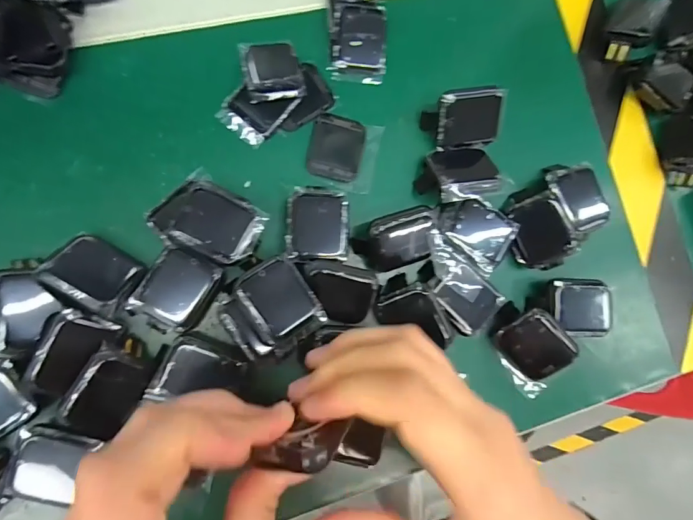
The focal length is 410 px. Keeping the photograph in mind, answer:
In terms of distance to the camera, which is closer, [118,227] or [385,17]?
[118,227]

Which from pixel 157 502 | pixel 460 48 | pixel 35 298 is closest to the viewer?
pixel 157 502

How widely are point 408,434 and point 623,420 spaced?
1269mm

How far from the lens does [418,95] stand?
0.28 m

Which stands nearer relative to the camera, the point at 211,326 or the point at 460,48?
the point at 211,326

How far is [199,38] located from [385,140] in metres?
0.13

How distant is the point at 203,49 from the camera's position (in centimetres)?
24.9

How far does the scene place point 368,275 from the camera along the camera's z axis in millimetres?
242

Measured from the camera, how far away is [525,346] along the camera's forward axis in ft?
0.86

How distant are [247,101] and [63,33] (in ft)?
0.35

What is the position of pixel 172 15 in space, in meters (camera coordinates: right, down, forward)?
(-0.107, -0.149, 0.246)

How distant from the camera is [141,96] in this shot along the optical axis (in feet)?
0.79

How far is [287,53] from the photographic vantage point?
0.847 feet

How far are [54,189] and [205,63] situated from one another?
0.12m

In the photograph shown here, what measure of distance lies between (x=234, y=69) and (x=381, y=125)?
0.10m

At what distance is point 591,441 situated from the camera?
112.8 centimetres

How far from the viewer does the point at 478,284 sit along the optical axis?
0.836 feet

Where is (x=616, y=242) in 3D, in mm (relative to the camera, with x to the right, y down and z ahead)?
(195, -12, 310)

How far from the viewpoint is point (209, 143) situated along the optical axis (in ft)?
0.80

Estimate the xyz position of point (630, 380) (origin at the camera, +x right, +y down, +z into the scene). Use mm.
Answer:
(207, 88, 314)

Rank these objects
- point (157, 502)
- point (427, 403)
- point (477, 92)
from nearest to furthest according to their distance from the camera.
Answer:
point (157, 502), point (427, 403), point (477, 92)

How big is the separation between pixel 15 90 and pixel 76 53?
39 millimetres
